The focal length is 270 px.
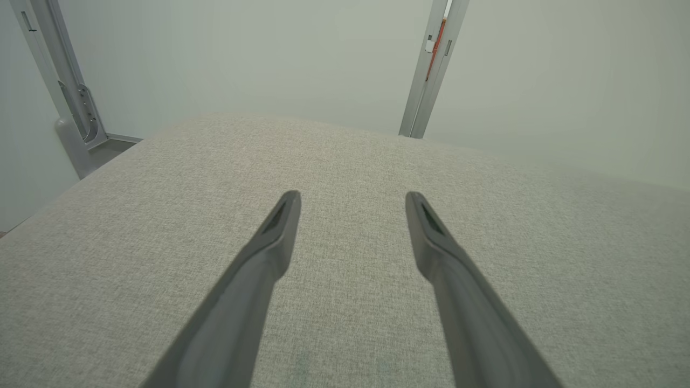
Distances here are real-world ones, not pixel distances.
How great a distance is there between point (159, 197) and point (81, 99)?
2.901ft

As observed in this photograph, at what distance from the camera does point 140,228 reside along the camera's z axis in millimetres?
219

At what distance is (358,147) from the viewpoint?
38.1 centimetres

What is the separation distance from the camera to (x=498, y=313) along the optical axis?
5.9 cm

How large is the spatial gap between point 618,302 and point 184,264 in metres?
0.362

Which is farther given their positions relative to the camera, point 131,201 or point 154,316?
point 131,201

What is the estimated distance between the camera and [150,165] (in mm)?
298

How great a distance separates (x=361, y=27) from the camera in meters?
0.624

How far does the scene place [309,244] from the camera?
0.225m

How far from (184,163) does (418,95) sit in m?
0.592

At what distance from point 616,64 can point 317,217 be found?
2.754 ft

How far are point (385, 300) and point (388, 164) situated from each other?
19.1cm

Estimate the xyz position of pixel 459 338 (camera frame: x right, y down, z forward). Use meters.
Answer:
(0.027, 0.036, 0.061)

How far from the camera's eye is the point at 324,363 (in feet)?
0.523

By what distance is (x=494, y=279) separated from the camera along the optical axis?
218 millimetres

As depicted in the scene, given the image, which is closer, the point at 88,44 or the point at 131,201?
the point at 131,201

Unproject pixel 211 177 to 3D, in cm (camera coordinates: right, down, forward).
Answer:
(-14.5, -0.9, 28.4)

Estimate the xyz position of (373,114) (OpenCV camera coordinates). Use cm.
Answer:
(8.2, -20.1, 74.3)

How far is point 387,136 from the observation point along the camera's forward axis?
44.1 cm

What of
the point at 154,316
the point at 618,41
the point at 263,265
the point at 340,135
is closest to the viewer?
the point at 263,265

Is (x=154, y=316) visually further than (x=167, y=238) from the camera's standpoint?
No

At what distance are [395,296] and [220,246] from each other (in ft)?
0.478

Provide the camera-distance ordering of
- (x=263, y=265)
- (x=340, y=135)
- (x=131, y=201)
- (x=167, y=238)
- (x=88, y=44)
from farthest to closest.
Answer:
(x=88, y=44) → (x=340, y=135) → (x=131, y=201) → (x=167, y=238) → (x=263, y=265)
